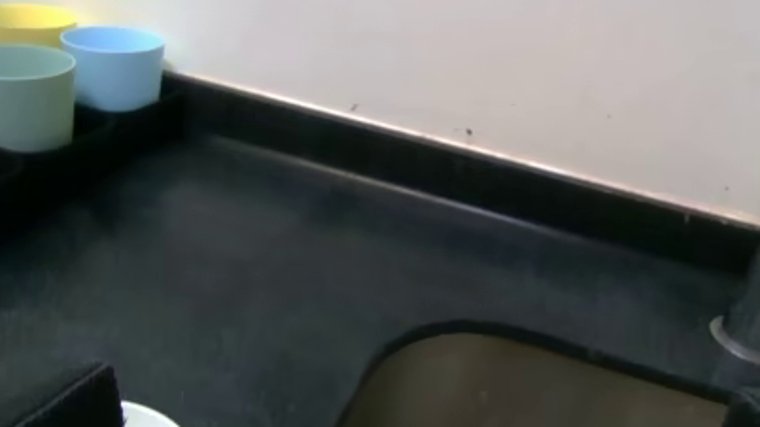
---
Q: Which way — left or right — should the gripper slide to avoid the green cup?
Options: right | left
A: right
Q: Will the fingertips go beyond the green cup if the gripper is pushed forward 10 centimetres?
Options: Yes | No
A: No
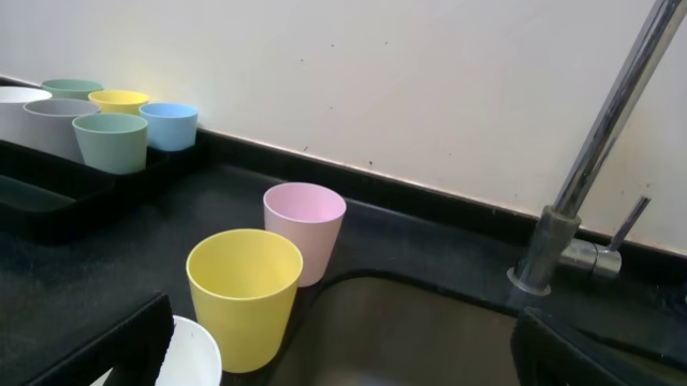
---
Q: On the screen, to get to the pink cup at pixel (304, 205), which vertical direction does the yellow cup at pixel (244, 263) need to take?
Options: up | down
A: up
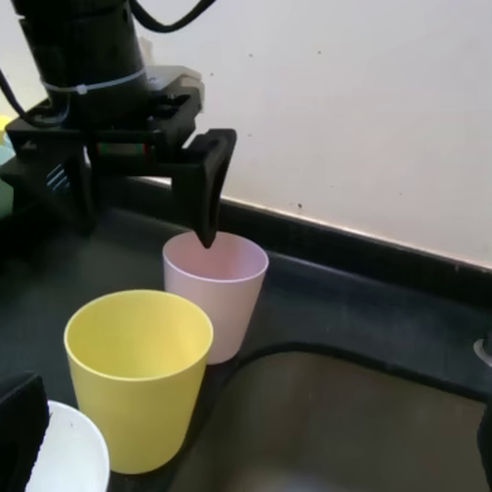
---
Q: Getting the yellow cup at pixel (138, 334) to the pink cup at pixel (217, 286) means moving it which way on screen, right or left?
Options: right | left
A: right
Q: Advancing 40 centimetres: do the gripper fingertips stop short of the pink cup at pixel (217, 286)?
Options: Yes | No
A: No
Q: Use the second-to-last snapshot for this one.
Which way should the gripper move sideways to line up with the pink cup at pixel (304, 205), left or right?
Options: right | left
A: left
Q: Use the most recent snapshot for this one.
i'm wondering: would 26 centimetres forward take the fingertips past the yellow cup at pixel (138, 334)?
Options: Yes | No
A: Yes
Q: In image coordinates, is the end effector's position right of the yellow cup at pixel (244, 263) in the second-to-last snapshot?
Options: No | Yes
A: Yes
